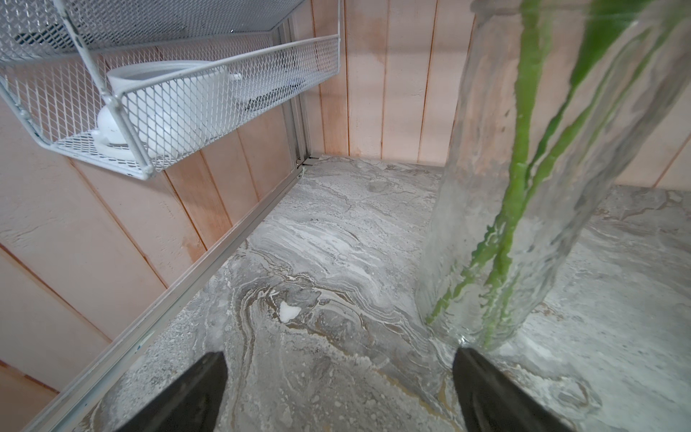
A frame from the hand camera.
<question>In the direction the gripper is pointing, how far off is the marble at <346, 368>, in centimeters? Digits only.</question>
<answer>5.4</answer>
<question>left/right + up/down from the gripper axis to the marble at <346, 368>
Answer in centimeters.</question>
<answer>right: 0.6 and down: 8.8</answer>
